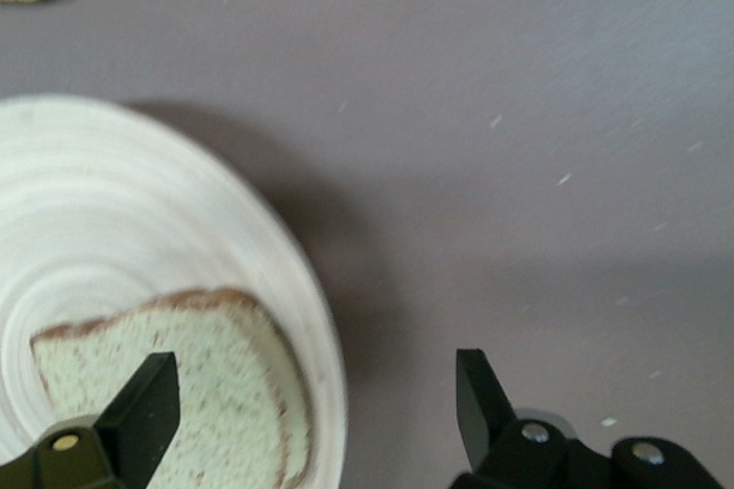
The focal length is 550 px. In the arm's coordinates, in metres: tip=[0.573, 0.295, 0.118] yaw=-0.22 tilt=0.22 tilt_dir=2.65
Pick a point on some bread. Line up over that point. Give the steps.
Bread: pixel (241, 447)
Where the gripper would land: (376, 275)
Gap right in the image ≈ -0.057 m
Gap up in the image ≈ -0.072 m
Image right, in the arm's axes = (cos(yaw), sin(yaw)) = (cos(-0.22), sin(-0.22)) = (0.976, -0.218)
Image up, in the arm's axes = (-sin(yaw), cos(yaw)) = (0.218, 0.976)
Move = gap right · image right + gap up · image up = -0.057 · (0.976, -0.218) + (-0.072) · (0.218, 0.976) = (-0.071, -0.058) m
Target = tip + move = (0.573, 0.295) + (-0.071, -0.058) = (0.502, 0.237) m
Length of the move = √((-0.071)² + (-0.058)²) = 0.092 m
Lined up before the move (within 0.02 m)? 0.092 ≥ 0.02, so no
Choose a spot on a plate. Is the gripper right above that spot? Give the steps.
Plate: pixel (54, 209)
Where the gripper would land: (376, 275)
Gap right in the image ≈ -0.163 m
Gap up in the image ≈ 0.034 m
Image right, in the arm's axes = (cos(yaw), sin(yaw)) = (cos(-0.22), sin(-0.22)) = (0.976, -0.218)
Image up, in the arm's axes = (-sin(yaw), cos(yaw)) = (0.218, 0.976)
Move = gap right · image right + gap up · image up = -0.163 · (0.976, -0.218) + 0.034 · (0.218, 0.976) = (-0.152, 0.069) m
Target = tip + move = (0.573, 0.295) + (-0.152, 0.069) = (0.421, 0.364) m
Length of the move = √((-0.152)² + 0.069²) = 0.167 m
Lined up (within 0.02 m)? 0.167 ≥ 0.02, so no
